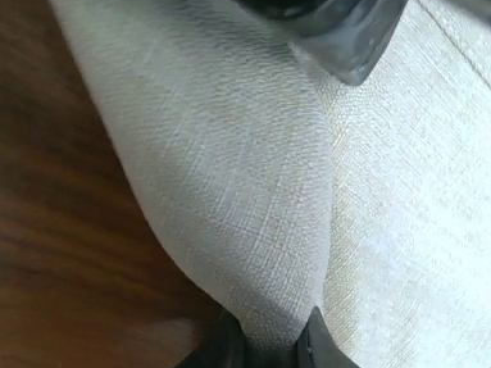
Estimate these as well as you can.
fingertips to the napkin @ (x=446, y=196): 7.1 cm.
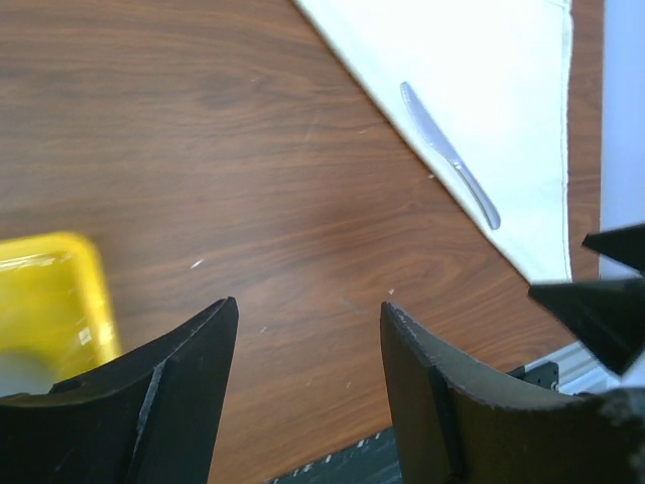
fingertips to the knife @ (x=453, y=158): 37.3 cm.
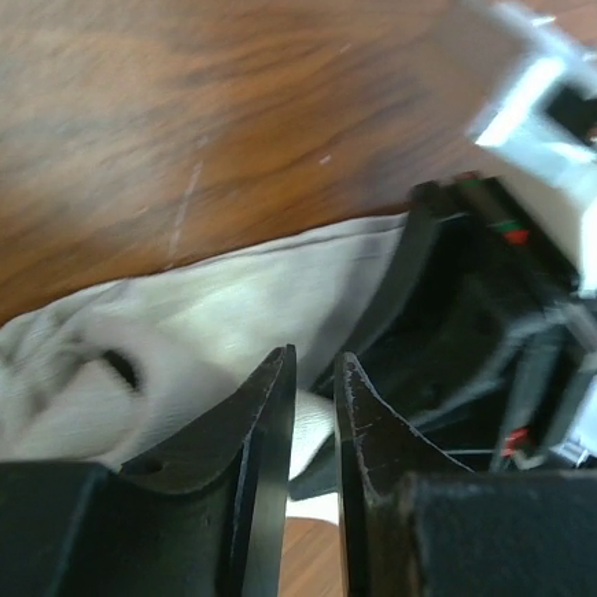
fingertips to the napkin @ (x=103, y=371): 5.6 cm.
